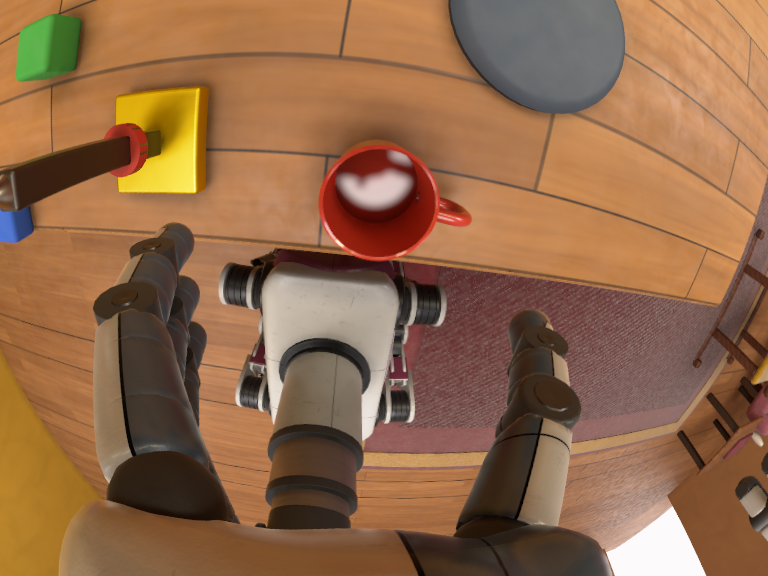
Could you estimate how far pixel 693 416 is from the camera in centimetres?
209.8

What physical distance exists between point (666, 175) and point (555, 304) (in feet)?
3.489

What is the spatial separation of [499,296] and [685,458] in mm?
4208

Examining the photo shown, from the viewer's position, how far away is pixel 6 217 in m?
0.225

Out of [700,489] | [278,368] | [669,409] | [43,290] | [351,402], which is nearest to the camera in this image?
[351,402]

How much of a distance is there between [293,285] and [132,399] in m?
0.566

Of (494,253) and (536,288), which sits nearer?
(494,253)

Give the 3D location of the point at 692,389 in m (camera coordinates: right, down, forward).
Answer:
(2.402, 0.790, 1.774)

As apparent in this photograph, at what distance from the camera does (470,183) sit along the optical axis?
0.987 ft

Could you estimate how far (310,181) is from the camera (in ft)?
0.961

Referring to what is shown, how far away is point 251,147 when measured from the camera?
0.273 m

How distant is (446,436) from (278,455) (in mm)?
1411

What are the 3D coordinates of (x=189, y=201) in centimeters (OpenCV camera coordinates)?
(-19.4, -8.6, 29.1)

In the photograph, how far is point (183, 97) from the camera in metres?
0.224

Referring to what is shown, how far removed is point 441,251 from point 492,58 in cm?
19.1

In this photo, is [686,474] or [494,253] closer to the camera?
[494,253]

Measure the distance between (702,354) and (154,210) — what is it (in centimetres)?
282.5

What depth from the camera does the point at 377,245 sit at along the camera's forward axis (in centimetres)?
26.5

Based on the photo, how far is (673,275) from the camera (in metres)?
0.365

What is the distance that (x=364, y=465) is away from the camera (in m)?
1.760

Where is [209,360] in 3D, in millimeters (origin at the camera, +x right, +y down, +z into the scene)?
(-796, 331, 1381)

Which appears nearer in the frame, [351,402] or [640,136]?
[640,136]

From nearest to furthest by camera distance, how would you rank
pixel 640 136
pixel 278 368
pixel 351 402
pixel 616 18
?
pixel 616 18, pixel 640 136, pixel 351 402, pixel 278 368
